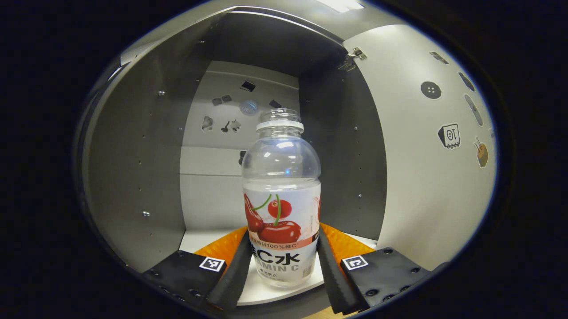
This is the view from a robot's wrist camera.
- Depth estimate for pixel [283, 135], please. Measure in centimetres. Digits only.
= 10.9
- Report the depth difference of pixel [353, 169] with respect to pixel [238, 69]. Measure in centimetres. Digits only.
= -11.0
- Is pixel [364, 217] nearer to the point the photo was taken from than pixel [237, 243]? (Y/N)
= N
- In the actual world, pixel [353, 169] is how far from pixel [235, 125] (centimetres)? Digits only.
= 34.2
